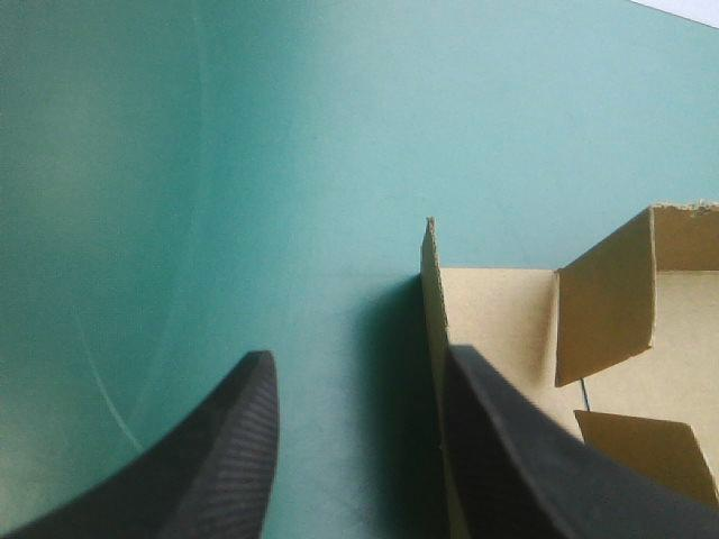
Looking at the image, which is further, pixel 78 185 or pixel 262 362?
pixel 78 185

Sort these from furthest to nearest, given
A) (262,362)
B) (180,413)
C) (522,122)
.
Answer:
(522,122) → (180,413) → (262,362)

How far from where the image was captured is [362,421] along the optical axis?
0.336 metres

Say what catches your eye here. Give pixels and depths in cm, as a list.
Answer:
- box (507, 327): 37.6 cm
- teal-green cover (225, 168): 38.1 cm

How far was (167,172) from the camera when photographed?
0.372m

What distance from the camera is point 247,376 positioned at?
10.1 cm

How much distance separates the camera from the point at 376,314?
1.190 feet

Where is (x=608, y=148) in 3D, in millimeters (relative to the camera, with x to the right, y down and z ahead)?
(204, -75, 453)

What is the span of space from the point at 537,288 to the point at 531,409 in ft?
1.045

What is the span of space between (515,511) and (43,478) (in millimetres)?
302

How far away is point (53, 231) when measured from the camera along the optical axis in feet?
1.126

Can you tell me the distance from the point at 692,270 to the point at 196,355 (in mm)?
355

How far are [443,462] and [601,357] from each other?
0.111 m

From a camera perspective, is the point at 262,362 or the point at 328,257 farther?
the point at 328,257

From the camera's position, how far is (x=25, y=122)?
0.366 meters

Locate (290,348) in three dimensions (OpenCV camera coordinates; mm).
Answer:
(-40, 66, 344)

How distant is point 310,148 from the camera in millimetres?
400

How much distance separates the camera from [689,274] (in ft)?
1.360
